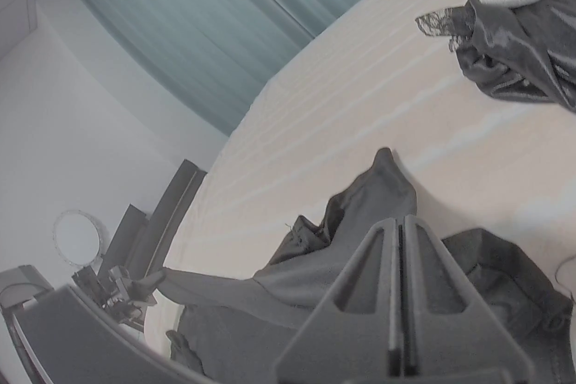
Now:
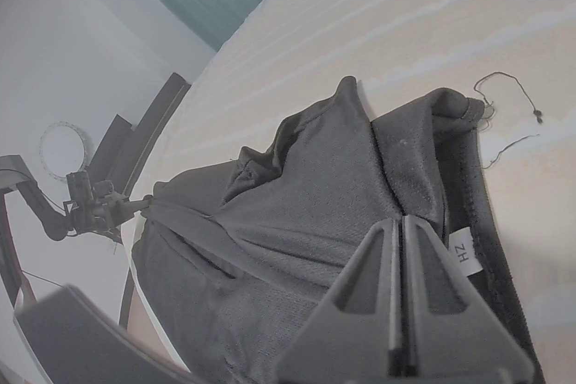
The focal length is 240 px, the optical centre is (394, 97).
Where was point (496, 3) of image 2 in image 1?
[558, 128]
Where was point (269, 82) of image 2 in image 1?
[284, 212]
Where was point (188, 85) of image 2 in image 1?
[202, 171]
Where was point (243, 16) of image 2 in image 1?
[248, 99]
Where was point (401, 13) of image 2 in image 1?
[430, 138]
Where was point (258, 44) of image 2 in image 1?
[266, 146]
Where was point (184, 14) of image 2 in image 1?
[191, 100]
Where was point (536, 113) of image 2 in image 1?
out of view
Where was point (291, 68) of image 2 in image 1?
[306, 199]
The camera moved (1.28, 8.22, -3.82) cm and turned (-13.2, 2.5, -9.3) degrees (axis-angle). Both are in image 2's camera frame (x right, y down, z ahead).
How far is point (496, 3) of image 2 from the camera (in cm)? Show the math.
In image 1: (558, 128)
Lens distortion: too large to triangulate
Depth by eye: about 18.1 cm
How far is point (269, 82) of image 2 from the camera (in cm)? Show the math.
In image 1: (284, 212)
Lens distortion: too large to triangulate
Depth by eye: about 34.3 cm
